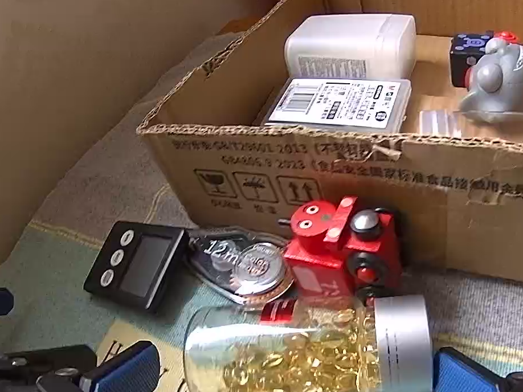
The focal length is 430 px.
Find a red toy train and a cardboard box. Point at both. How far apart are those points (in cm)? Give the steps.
Red toy train: pixel (344, 250), depth ≈ 16.6 cm
Cardboard box: pixel (487, 207), depth ≈ 15.1 cm
Gap in the image plane ≈ 5.7 cm
Depth gap = 16.6 − 15.1 = 1.5 cm
Total distance = √(gap in the image plane² + depth gap²) = √(5.7² + 1.5²) = 5.9 cm
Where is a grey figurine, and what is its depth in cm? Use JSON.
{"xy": [509, 81], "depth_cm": 19.9}
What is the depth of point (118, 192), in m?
0.301
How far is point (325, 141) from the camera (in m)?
0.161
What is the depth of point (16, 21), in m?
0.274
